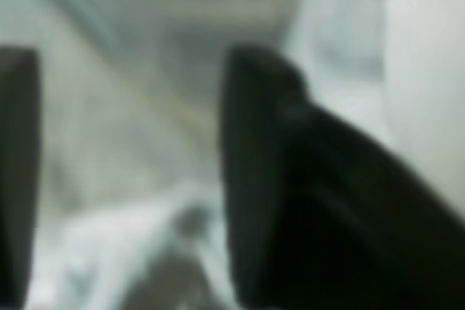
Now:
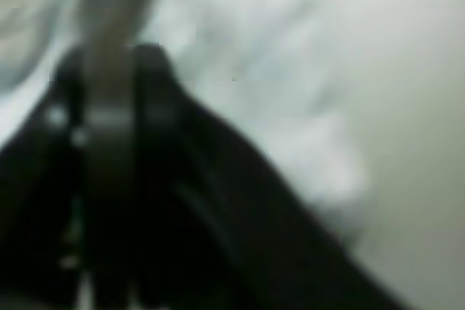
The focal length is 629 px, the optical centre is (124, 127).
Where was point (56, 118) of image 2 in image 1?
on the gripper
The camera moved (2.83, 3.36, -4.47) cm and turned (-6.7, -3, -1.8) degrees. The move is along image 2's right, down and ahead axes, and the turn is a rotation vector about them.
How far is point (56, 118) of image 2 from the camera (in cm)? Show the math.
Same point in image 1: it moves with the camera, so can't triangulate
Estimated depth: about 9.9 cm
